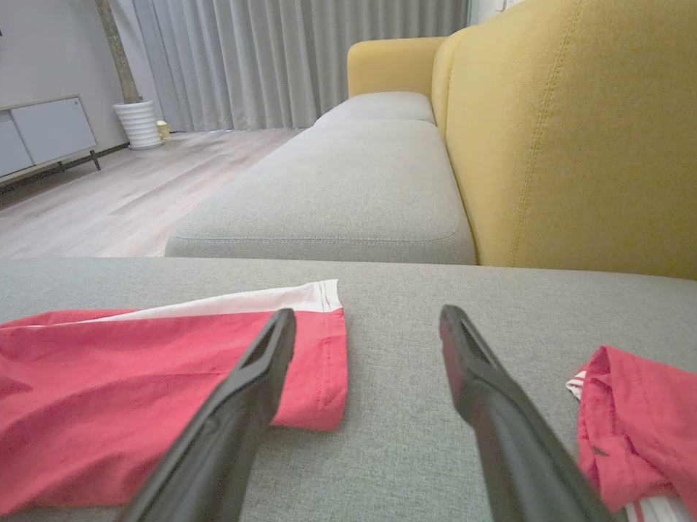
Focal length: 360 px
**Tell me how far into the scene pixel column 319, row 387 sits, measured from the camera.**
0.22 meters

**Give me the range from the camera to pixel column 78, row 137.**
2.45 meters

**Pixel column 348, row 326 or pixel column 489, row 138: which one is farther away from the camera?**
pixel column 489, row 138

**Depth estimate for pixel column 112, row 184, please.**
2.29 meters

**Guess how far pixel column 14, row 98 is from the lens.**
2.37 meters

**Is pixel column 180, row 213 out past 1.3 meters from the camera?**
yes

